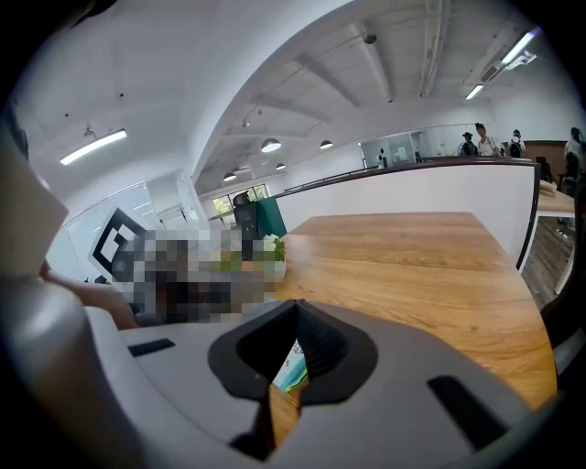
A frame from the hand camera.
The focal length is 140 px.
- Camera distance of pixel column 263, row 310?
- About 0.3 ft
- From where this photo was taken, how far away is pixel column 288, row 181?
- About 20.8 ft
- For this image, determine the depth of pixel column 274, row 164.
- About 18.7 ft
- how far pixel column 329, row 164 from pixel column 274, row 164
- About 7.9 ft
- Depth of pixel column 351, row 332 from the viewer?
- About 0.2 ft
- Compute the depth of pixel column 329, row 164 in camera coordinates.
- About 18.2 ft
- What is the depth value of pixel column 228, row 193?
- About 16.4 ft
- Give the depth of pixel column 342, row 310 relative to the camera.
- About 0.3 ft
